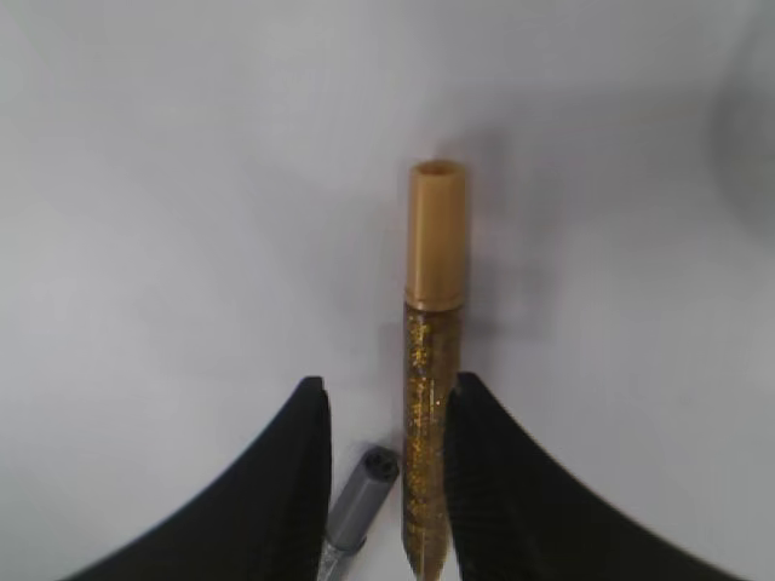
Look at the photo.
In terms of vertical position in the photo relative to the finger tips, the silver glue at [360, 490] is further down.
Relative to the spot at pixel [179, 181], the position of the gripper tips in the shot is lower.
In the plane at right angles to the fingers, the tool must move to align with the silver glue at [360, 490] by 0 inches to the left and 2 inches down.
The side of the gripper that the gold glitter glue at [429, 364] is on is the right.
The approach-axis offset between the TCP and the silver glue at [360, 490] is 1 inch.
